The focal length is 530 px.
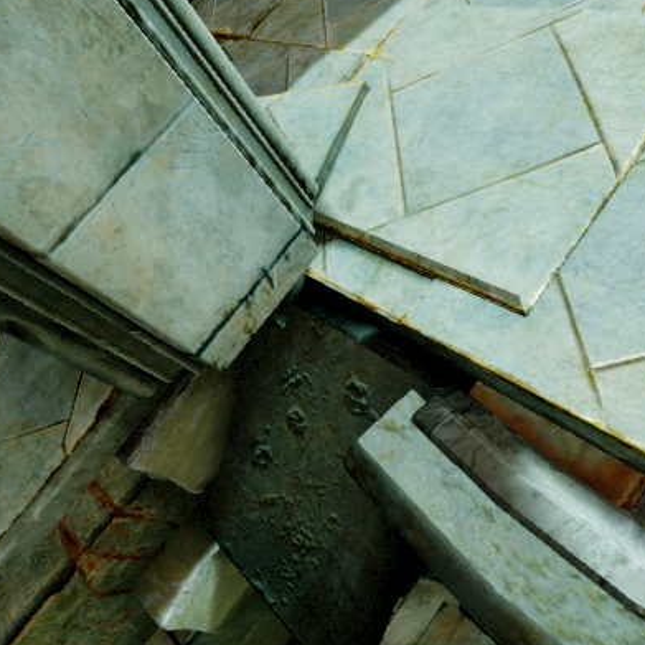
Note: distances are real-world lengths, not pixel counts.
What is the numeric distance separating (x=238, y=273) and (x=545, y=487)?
0.88 metres

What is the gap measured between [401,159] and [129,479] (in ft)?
4.94

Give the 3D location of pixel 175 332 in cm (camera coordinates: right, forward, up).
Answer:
(-35, 133, -3)

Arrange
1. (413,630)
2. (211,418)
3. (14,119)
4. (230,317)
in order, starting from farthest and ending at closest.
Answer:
(413,630) → (211,418) → (230,317) → (14,119)

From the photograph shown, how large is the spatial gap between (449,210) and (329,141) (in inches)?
22.3

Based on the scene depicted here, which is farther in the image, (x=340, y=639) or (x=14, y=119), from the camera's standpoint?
(x=340, y=639)

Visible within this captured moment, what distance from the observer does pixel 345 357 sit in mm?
1556

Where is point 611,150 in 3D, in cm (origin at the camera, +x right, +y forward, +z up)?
(71, 124, 42)

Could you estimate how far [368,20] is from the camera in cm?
224

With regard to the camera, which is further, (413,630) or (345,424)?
(413,630)

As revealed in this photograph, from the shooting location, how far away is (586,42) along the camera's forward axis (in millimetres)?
1470

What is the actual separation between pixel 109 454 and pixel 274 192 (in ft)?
3.37

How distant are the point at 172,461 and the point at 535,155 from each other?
152 centimetres

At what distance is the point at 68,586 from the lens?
1956mm

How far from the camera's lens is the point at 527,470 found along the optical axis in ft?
3.59

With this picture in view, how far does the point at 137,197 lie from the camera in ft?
3.77

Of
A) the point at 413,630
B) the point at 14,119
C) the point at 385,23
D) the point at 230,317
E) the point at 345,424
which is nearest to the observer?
the point at 14,119

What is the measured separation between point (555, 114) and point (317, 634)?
1.70 m

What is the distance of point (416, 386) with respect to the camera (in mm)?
1364

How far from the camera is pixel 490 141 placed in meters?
1.46

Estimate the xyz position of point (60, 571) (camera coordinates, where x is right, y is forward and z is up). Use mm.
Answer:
(-931, 1979, -903)

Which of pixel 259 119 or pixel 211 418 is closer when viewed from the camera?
pixel 259 119

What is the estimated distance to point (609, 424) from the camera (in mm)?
971
